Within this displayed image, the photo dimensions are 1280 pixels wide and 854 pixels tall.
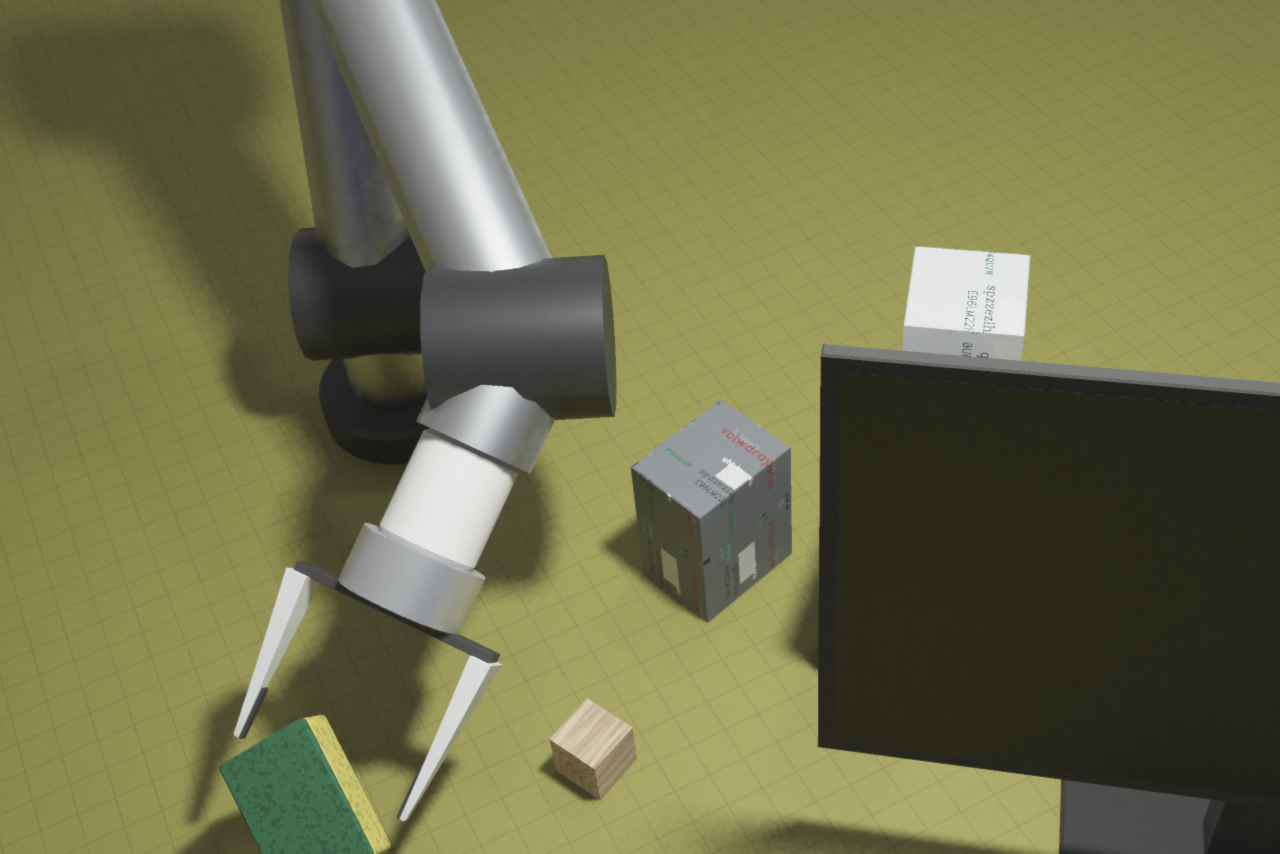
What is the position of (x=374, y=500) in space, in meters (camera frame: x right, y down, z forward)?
(-0.199, 0.055, 1.206)

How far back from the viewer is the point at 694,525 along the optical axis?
3.393ft

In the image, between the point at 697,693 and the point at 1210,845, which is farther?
the point at 697,693

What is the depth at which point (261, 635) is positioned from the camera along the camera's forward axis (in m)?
1.13

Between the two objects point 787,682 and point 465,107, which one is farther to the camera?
point 787,682

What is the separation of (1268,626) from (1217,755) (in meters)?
0.12

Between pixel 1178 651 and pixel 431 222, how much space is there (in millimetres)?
482

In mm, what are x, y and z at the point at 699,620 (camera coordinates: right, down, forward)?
(41, 133, 1107)

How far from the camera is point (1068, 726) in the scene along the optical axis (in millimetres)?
861

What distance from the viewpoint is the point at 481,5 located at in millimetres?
1668

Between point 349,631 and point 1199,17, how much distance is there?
1015 millimetres

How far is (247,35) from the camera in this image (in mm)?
1663

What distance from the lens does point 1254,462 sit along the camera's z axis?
2.269 feet

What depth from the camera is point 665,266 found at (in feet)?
4.47

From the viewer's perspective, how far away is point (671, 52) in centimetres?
158.2

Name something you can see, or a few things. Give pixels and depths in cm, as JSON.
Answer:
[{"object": "box", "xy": [714, 509], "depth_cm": 103.0}]

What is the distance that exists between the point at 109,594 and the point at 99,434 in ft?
0.55

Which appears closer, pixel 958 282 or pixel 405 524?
pixel 405 524
